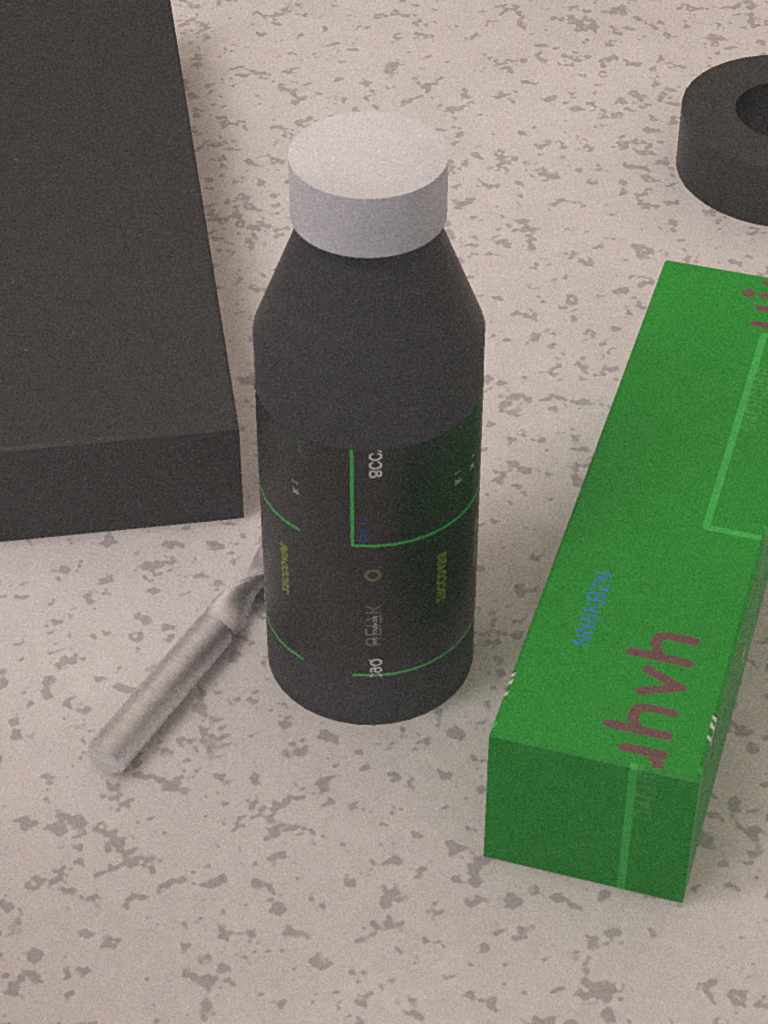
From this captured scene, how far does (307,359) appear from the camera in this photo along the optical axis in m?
0.434

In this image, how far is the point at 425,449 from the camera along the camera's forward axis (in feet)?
1.459

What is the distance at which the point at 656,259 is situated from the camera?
0.624 metres

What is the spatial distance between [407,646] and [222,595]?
54 mm

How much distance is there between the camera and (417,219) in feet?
1.375

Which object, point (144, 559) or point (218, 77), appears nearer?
point (144, 559)

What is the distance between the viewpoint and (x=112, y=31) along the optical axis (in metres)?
0.659

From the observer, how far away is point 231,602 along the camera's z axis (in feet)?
1.678

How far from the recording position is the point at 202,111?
681 mm

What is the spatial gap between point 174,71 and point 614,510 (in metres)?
0.225

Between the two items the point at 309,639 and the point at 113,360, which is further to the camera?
the point at 113,360

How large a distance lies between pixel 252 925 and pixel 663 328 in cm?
17.8

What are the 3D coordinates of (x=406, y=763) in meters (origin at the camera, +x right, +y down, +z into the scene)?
(0.005, 0.054, 0.485)

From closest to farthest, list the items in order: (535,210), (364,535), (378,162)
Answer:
1. (378,162)
2. (364,535)
3. (535,210)

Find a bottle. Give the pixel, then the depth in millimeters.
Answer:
[369,428], 438 millimeters

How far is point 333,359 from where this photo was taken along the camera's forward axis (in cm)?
43.1

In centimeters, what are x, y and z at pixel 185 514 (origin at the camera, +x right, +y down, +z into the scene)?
(-4.7, 0.1, 53.9)
